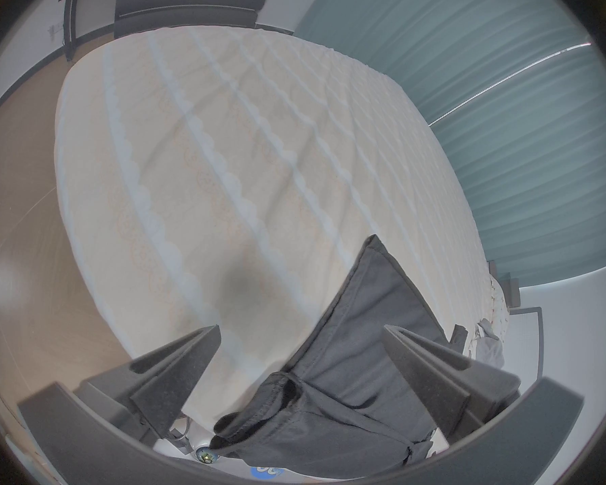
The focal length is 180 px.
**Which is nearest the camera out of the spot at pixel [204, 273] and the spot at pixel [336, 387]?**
spot at pixel [204, 273]

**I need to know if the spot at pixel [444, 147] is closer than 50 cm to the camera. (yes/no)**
No.

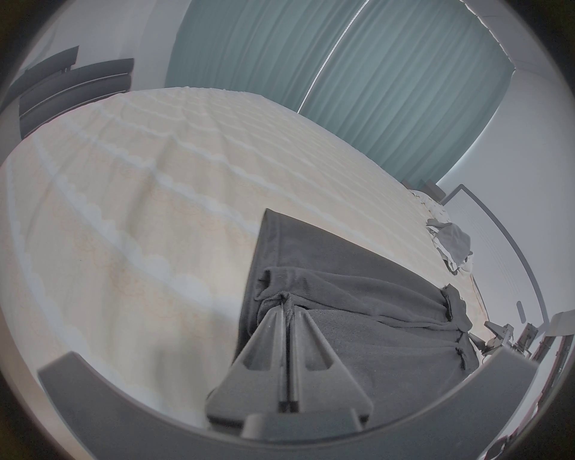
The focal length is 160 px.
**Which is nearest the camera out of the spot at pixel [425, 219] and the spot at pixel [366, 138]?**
spot at pixel [425, 219]

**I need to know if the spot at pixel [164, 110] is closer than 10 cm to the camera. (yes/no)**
No.

